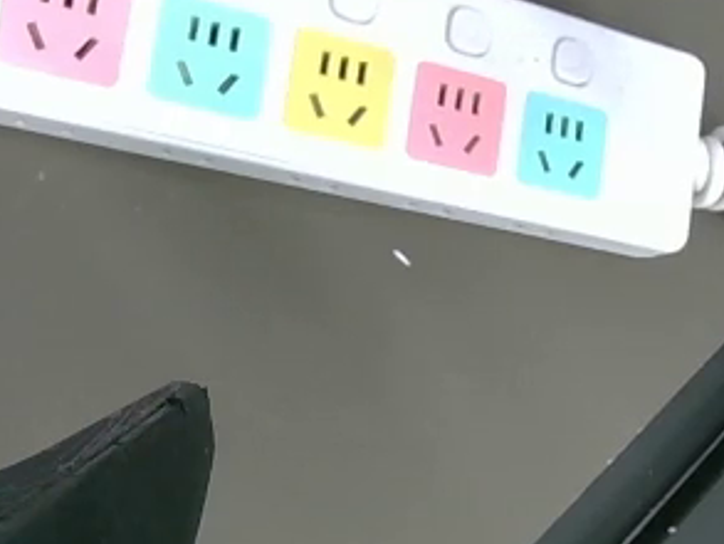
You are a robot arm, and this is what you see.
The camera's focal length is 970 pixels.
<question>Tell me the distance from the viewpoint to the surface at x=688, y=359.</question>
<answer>0.389 m</answer>
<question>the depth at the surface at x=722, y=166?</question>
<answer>0.366 m</answer>
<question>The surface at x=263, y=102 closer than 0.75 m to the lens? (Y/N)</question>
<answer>Y</answer>
